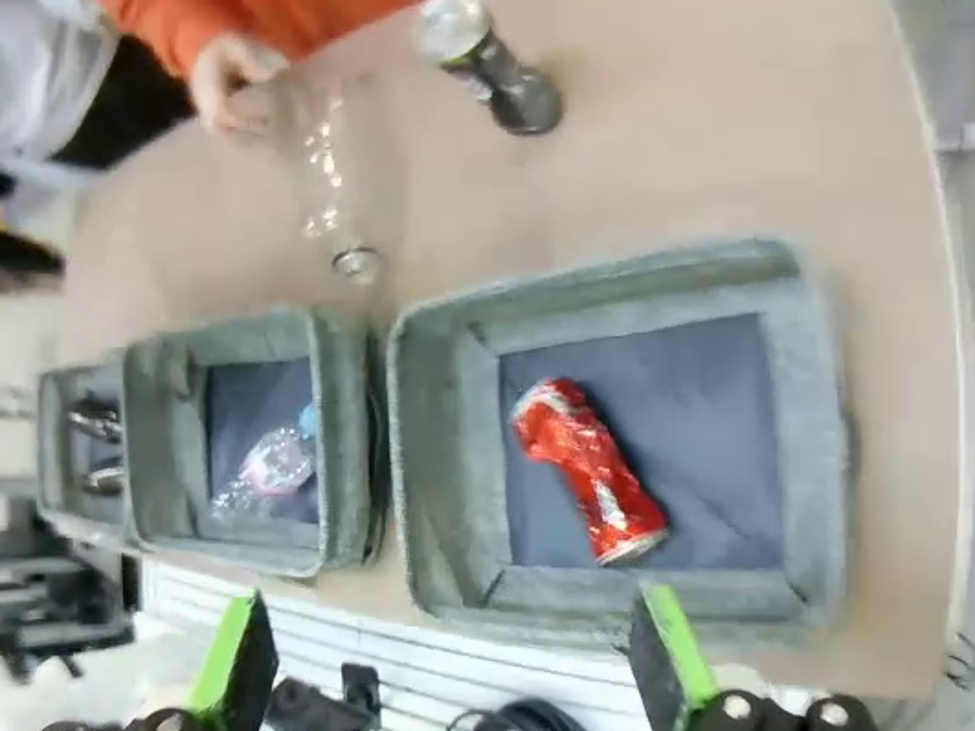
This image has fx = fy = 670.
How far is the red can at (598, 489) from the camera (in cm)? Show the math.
Real size ~ 13.1 cm
Edges: (531, 389), (641, 553)
Size in the image = sqrt((641 - 531)**2 + (553 - 389)**2) = 197 px
Depth = focal length * real size / size in the image = 670 * 13.1 / 197 = 44.6 cm
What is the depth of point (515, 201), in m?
0.501
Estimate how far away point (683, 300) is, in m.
0.414
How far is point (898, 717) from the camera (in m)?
1.033
